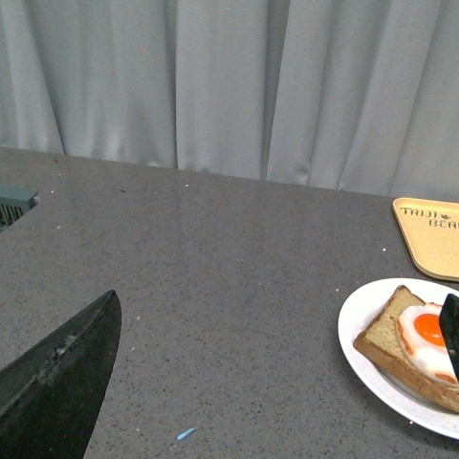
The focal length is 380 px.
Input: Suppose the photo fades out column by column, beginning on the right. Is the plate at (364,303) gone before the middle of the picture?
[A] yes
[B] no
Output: [A] yes
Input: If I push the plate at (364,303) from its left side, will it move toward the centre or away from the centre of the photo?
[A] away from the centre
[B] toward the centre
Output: [A] away from the centre
